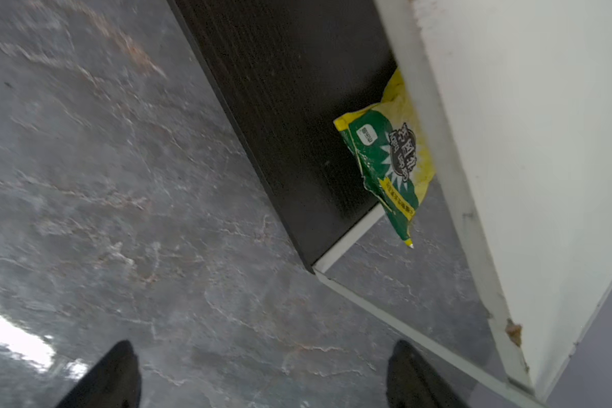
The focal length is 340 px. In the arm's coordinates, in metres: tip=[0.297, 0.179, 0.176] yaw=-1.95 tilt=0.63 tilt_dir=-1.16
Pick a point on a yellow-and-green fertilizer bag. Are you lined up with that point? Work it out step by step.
Yellow-and-green fertilizer bag: pixel (381, 132)
Going straight down, the gripper lands at: (153, 236)
Error right in the picture: about 0.165 m
Error up in the picture: about 0.071 m
Picture right, in the arm's axes = (cos(yaw), sin(yaw)) = (cos(-1.95), sin(-1.95)) = (-0.370, -0.929)
Picture up, in the arm's axes = (-sin(yaw), cos(yaw)) = (0.929, -0.370)
Move = error right * picture right + error up * picture up = 0.165 * (-0.370, -0.929) + 0.071 * (0.929, -0.370) = (0.005, -0.180) m
Goal = tip + move = (0.297, 0.179) + (0.005, -0.180) = (0.302, -0.001) m
Length of the move = sqrt(0.005^2 + (-0.180)^2) = 0.180 m
Lined up (within 0.02 m)? 0.180 >= 0.02, so no
